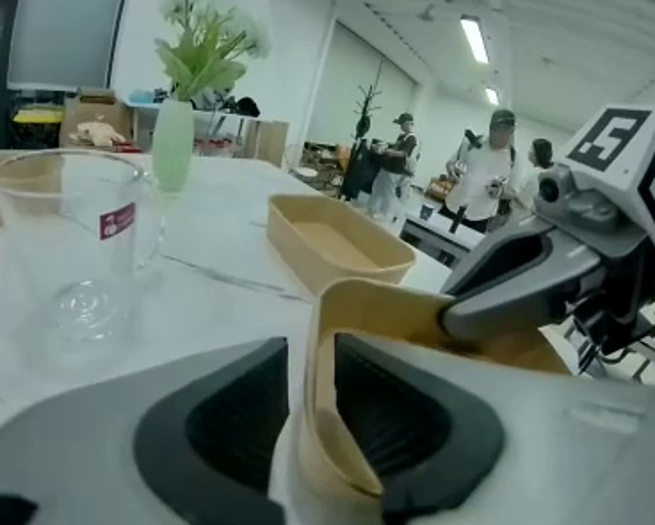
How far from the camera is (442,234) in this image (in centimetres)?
151.3

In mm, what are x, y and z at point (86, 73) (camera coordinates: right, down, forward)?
(-2024, -1491, 1369)

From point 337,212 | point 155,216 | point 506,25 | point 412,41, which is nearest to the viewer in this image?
point 155,216

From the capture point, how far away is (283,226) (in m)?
0.263

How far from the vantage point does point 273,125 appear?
108.02 inches

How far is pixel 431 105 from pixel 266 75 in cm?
379.2

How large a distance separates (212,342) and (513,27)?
387.1cm

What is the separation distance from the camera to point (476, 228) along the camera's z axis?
1.693 meters

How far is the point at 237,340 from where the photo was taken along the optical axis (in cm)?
17.5

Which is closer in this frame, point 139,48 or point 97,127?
point 97,127

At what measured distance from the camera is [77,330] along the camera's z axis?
0.416 ft

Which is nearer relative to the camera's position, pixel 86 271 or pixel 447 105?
pixel 86 271

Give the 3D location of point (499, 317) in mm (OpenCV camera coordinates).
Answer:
(104, 37, 153)

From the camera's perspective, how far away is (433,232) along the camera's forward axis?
1.541 meters

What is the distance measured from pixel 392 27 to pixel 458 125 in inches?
90.01

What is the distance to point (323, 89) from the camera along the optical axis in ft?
10.397

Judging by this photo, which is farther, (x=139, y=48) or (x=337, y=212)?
(x=139, y=48)

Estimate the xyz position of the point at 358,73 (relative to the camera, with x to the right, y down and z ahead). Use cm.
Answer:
(53.4, -285.7, 347.2)

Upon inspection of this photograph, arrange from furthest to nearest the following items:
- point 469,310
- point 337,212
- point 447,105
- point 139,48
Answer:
point 447,105, point 139,48, point 337,212, point 469,310

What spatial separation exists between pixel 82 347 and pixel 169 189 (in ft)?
0.865

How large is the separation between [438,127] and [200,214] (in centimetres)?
565.2

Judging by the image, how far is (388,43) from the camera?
132.14 inches

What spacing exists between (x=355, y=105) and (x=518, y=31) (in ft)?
8.372
